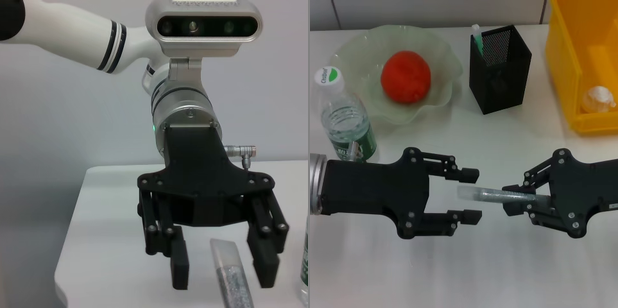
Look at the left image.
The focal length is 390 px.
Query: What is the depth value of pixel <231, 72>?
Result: Around 80.5 centimeters
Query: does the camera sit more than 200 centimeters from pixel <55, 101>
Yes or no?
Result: No
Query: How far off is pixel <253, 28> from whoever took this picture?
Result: Around 31.5 centimeters
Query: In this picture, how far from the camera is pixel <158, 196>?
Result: Around 27.0 centimeters
